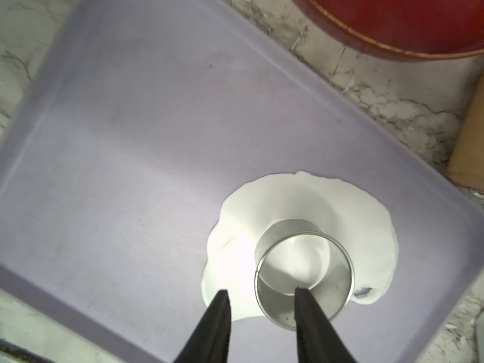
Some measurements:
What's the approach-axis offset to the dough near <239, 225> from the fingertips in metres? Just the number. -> 0.083
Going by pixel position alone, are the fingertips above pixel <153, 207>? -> no
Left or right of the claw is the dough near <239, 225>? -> left
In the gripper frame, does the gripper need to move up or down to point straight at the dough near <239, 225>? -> down
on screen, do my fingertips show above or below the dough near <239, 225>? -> below
